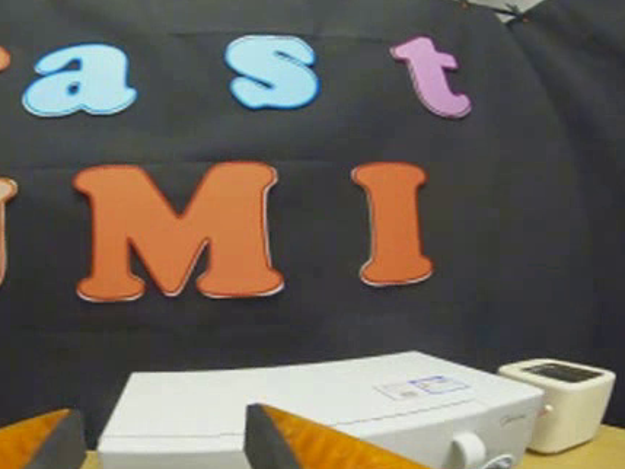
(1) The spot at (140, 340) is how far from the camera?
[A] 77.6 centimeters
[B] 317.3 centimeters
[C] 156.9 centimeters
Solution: A
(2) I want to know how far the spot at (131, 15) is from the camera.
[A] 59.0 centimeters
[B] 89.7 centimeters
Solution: B
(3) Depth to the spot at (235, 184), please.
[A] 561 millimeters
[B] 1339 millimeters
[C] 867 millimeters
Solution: C
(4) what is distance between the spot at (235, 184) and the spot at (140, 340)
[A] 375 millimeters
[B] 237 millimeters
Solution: A
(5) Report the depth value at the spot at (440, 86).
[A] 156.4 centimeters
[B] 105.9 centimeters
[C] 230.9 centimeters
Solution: B
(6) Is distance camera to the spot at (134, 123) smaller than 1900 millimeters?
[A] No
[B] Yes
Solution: B
